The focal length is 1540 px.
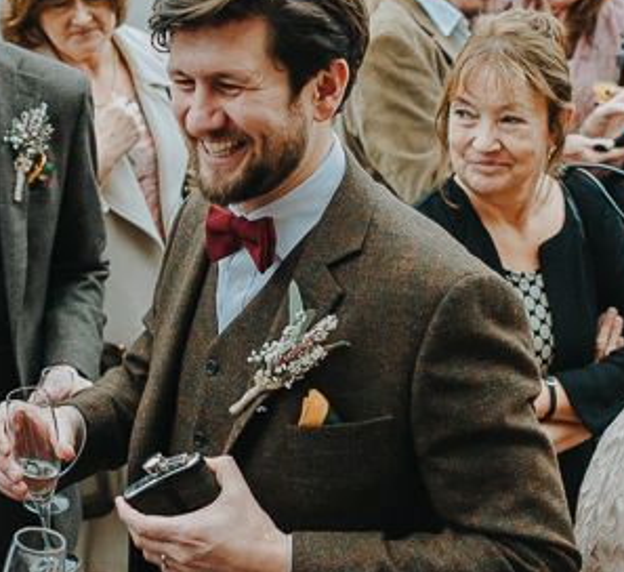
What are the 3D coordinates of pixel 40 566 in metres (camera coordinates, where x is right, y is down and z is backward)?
(-0.45, 0.47, -2.65)

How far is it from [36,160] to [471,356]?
1.66 metres

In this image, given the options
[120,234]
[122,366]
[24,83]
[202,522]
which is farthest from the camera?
[120,234]

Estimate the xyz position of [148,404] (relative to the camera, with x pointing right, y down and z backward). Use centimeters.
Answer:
(-28, 20, -270)

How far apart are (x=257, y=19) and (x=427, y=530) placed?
2.82ft

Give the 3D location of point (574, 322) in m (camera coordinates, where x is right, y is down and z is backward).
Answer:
(0.67, 0.10, -3.91)

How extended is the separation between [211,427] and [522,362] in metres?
0.52

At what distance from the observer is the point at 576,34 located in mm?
5759

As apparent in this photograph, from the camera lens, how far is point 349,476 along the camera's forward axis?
238cm

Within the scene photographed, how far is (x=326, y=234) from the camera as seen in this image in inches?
97.5

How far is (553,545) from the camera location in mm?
2327

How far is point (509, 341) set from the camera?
2.38m

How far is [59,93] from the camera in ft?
12.5

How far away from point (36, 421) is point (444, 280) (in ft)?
2.90

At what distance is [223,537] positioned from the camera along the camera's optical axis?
2.22 metres

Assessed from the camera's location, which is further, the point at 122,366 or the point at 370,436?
the point at 122,366

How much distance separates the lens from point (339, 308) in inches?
94.9

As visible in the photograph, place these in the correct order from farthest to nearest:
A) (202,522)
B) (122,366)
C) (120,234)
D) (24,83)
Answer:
(120,234)
(24,83)
(122,366)
(202,522)

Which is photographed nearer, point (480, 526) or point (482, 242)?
point (480, 526)

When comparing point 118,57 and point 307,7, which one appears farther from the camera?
point 118,57

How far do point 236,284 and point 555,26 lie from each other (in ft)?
5.87

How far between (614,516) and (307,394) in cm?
51

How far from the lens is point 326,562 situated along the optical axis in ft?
7.45
